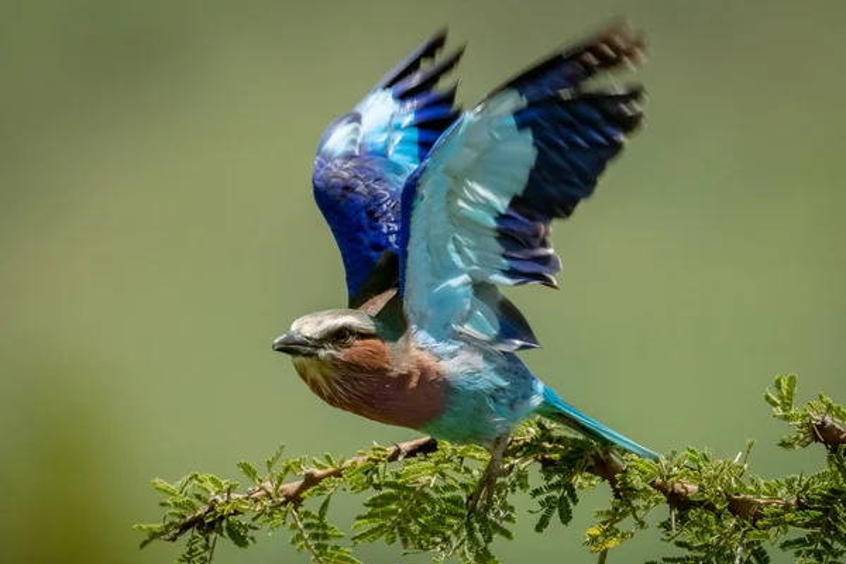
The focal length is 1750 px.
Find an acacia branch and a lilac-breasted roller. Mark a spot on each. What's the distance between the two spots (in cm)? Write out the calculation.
Acacia branch: pixel (306, 482), depth ≈ 106.7 cm
Lilac-breasted roller: pixel (460, 240), depth ≈ 112.4 cm
Offset in the image plane ≈ 17.7 cm
Depth offset = 112.4 - 106.7 = 5.7 cm
Distance = √(offset in the image plane² + depth offset²) = √(17.7² + 5.7²) = 18.6 cm
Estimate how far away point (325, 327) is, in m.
1.088
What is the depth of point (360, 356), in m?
1.095
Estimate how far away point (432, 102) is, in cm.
143.7
